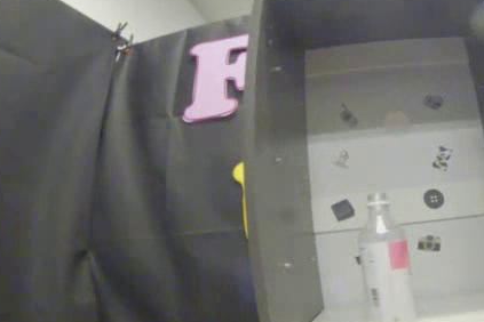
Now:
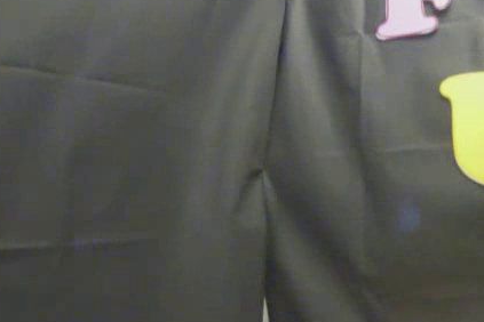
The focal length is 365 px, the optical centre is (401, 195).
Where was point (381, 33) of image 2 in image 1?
[187, 116]
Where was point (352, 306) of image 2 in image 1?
out of view
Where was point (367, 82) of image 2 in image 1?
[173, 166]
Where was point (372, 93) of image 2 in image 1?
[174, 175]
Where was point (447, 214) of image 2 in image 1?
[242, 292]
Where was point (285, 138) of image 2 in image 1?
[106, 218]
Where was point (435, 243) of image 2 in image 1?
[235, 316]
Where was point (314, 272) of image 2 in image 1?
out of view
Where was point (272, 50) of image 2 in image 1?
[98, 128]
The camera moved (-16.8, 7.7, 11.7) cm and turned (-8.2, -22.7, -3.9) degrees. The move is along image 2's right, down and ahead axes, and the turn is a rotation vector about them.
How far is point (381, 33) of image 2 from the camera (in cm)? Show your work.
In image 1: (187, 116)
Lens distortion: too large to triangulate
Depth by eye ≈ 97.3 cm
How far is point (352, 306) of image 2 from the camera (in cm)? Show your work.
In image 1: out of view, so can't triangulate
Depth by eye ≈ 94.6 cm
